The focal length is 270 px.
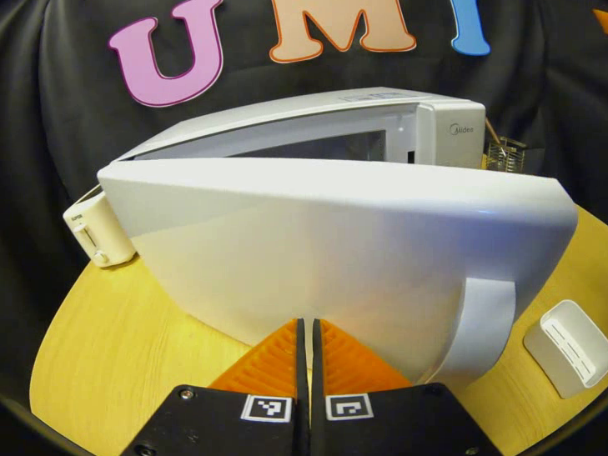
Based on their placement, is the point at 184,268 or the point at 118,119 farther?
the point at 118,119

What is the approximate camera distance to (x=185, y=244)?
0.172 metres

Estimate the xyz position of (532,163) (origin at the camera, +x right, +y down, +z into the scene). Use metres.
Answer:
(0.619, -0.182, 0.502)

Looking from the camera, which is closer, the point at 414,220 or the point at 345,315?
the point at 414,220

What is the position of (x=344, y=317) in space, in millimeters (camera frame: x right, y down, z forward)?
(22, 57, 140)

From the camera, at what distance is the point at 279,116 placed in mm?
213

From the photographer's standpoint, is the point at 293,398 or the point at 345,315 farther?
the point at 345,315

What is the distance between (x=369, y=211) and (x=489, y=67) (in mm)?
785

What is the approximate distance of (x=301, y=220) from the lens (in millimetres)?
109

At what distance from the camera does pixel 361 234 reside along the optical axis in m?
0.100

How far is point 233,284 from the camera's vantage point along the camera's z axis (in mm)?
174

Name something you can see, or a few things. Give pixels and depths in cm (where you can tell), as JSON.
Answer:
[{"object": "white microwave", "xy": [451, 135], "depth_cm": 22.0}, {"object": "small metal holder", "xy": [505, 154], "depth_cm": 46.9}, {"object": "bare tabletop", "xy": [122, 339], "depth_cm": 28.2}, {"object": "white food tray", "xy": [568, 348]}, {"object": "white toaster", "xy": [97, 227], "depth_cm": 38.1}]

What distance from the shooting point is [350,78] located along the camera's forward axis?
49.4 centimetres

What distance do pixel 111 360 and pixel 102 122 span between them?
0.606m

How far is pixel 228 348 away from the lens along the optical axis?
27.3cm

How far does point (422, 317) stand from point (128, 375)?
0.341 m

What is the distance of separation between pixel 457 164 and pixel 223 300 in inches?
10.61

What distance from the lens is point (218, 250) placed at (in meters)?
0.154
